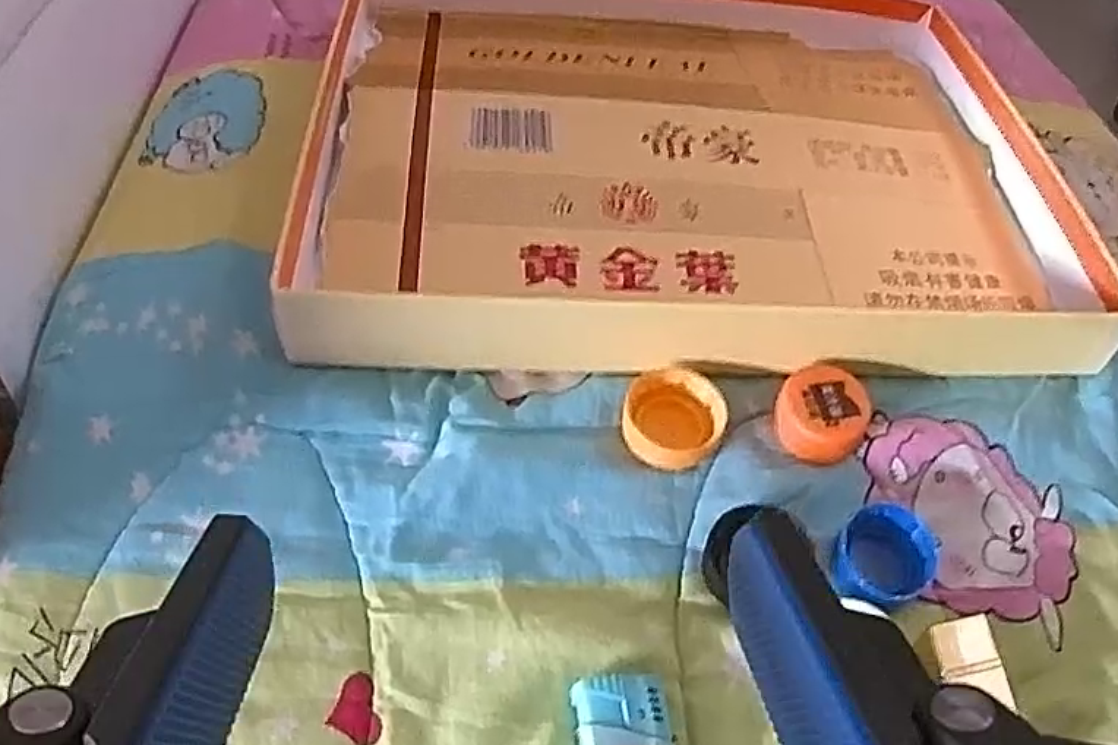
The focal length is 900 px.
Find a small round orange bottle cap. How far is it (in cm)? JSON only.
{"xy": [673, 413], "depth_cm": 26.8}
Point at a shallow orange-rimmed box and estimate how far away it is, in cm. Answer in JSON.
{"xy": [1071, 321], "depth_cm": 26.6}
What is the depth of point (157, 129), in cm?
36.3
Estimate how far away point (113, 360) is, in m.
0.273
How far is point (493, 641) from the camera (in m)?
0.217
